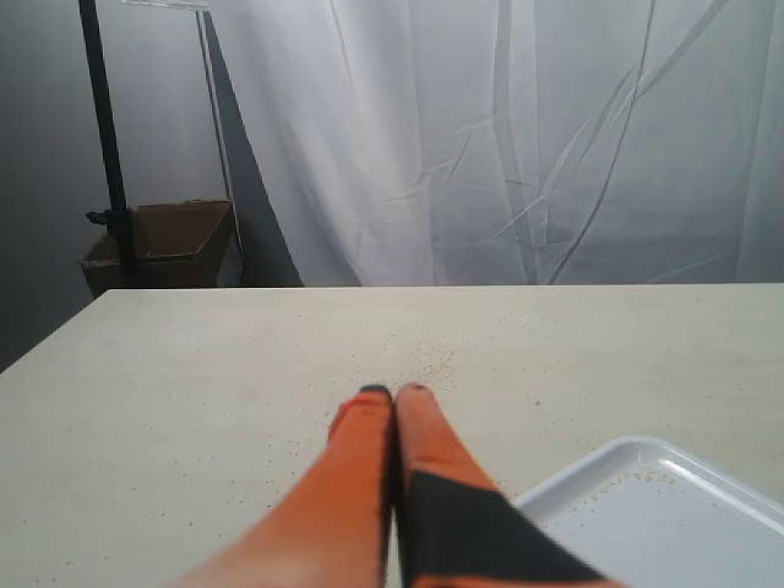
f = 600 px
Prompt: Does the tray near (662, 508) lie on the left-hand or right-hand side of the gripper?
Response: right

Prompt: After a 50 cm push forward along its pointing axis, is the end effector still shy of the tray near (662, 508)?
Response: no

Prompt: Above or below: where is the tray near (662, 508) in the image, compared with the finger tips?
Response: below

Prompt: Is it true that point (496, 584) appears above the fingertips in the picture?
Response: no

